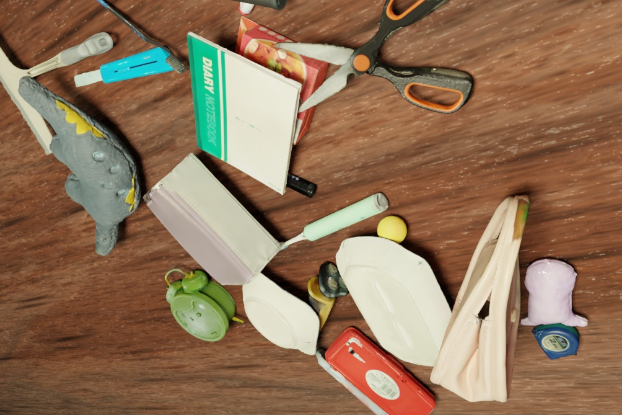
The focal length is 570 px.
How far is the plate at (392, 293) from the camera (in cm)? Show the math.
Opposite edges: (368, 236), (432, 366)
True size: about 21.4 cm
Size in pixels = sqrt((432 - 368)^2 + (366 - 236)^2) = 145 px
Distance from the camera = focal length * true size / size in pixels = 570 * 21.4 / 145 = 84.1 cm
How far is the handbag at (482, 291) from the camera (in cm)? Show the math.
Opposite edges: (506, 197), (475, 401)
True size: about 24.6 cm
Size in pixels = sqrt((506 - 475)^2 + (401 - 197)^2) = 206 px
Distance from the camera = focal length * true size / size in pixels = 570 * 24.6 / 206 = 68.1 cm
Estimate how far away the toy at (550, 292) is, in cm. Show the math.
Opposite edges: (554, 258), (554, 323)
True size: about 8.4 cm
Size in pixels = 323 - 258 = 65 px
Distance from the camera = focal length * true size / size in pixels = 570 * 8.4 / 65 = 73.7 cm
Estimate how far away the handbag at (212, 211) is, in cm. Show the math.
Opposite edges: (164, 176), (257, 274)
True size: about 20.9 cm
Size in pixels = sqrt((257 - 164)^2 + (274 - 176)^2) = 135 px
Distance from the camera = focal length * true size / size in pixels = 570 * 20.9 / 135 = 88.2 cm
